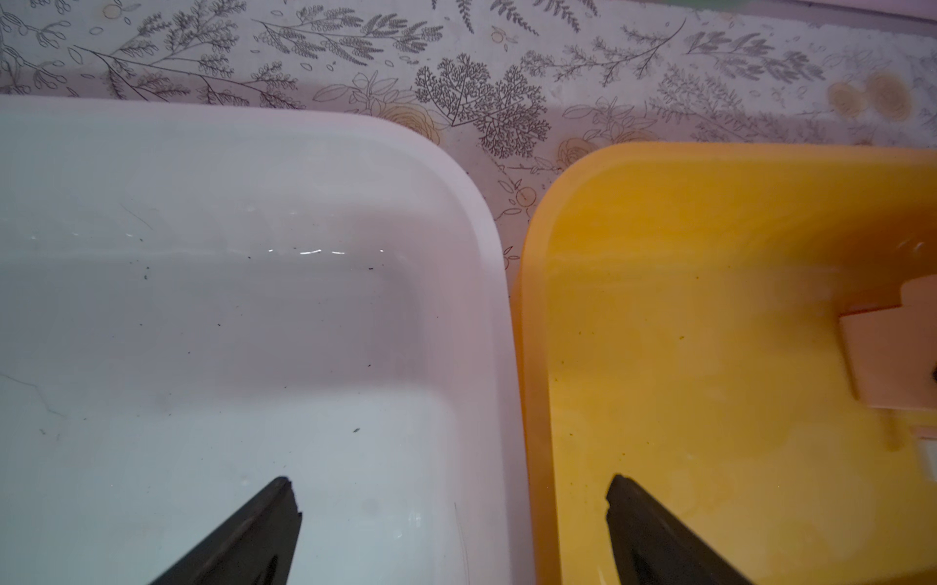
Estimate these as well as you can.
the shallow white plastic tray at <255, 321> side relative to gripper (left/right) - Left.
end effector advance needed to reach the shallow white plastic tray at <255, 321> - 3.0 in.
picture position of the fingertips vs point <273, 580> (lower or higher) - Higher.
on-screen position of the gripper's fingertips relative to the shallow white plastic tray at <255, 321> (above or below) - Below.
